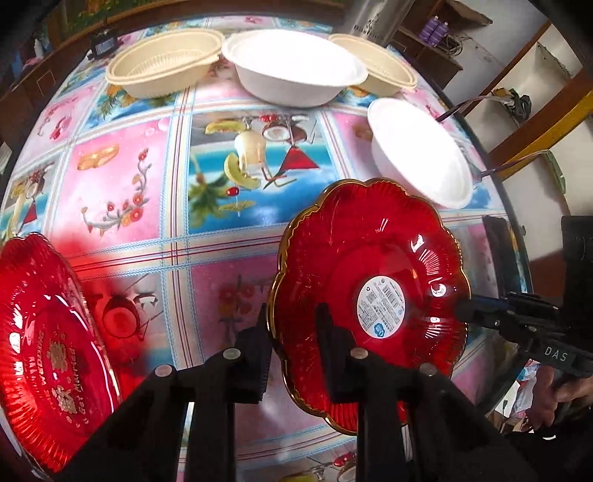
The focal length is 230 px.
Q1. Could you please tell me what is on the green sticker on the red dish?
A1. The sticker is white, with a barcode and printing.

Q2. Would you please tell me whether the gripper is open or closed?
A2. It is open.

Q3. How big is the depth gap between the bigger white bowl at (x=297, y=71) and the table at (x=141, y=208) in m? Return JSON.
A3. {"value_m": 0.085}

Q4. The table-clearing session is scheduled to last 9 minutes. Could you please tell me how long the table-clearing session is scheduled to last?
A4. 9 minutes.

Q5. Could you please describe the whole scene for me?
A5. A table covered with a colourful patterned tablecloth holds two shiny red dishes, along with white and beige bowls towards the far side. A black gripper reaches in from the bottom of the view, near a red dish with a gold rim. Part of a person's hand can be seen at the right edge.

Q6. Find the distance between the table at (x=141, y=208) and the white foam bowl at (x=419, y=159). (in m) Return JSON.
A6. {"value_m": 0.285}

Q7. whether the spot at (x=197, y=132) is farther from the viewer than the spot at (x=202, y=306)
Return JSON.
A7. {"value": true}

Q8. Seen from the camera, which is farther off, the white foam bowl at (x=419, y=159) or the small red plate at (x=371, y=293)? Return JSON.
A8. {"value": "white foam bowl"}

